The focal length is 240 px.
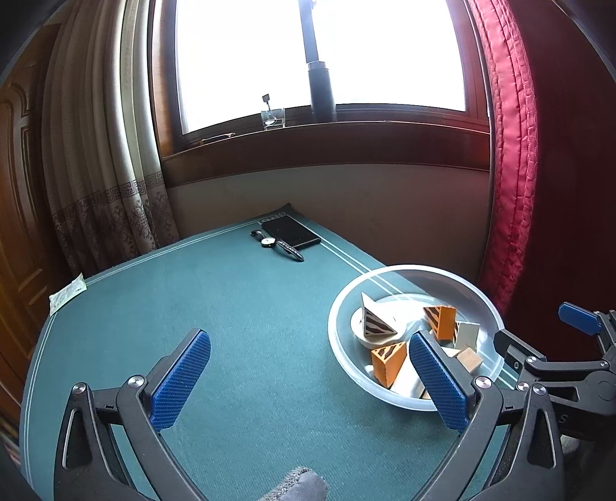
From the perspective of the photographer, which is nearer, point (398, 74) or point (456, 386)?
point (456, 386)

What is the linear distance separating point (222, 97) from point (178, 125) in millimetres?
195

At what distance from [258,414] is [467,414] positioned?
21.3 cm

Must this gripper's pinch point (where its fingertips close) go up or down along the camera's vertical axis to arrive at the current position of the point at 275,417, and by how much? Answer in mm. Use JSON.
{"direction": "down", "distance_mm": 124}

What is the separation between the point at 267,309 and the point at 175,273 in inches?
9.75

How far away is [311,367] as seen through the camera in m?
0.252

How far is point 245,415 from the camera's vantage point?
0.202 meters

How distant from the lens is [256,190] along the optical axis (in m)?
0.673

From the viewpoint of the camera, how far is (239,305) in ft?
1.152

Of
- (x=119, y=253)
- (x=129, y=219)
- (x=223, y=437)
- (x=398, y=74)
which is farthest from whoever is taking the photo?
(x=119, y=253)

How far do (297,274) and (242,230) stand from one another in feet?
0.837

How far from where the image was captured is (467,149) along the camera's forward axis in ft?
1.580

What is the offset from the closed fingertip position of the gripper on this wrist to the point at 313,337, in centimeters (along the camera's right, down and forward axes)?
(0.7, 6.3, 15.9)

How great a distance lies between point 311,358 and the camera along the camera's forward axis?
0.262m

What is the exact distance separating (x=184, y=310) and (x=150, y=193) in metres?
0.566

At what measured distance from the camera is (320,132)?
55.1 centimetres

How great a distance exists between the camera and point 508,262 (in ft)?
1.294

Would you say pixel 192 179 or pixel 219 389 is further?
pixel 192 179

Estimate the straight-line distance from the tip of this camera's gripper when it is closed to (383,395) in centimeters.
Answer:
11.9

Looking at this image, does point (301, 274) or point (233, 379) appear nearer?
point (233, 379)

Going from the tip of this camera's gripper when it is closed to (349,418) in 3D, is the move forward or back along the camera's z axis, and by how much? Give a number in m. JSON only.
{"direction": "forward", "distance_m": 0.063}

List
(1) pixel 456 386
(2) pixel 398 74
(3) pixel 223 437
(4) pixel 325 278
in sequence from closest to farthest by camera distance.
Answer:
(1) pixel 456 386
(3) pixel 223 437
(4) pixel 325 278
(2) pixel 398 74

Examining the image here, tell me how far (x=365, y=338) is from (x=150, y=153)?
833mm

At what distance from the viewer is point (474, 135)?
17.88 inches

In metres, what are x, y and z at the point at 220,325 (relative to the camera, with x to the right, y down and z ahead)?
(-0.127, 0.094, 0.317)

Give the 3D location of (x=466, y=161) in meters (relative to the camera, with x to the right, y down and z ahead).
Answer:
(0.432, -0.272, 0.499)

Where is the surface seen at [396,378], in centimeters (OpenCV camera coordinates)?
(8.8, 11.7, 20.3)
